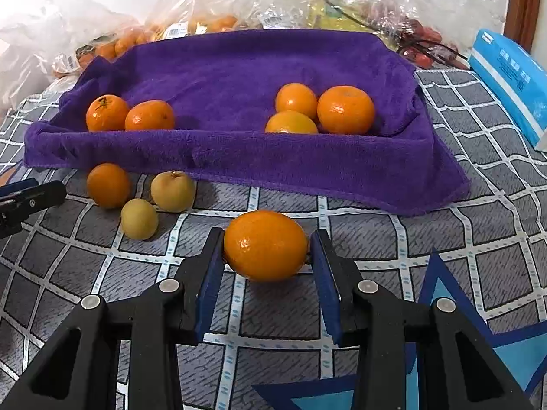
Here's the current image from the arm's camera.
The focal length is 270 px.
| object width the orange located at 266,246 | 0.035 meters |
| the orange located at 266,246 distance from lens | 0.101 meters |
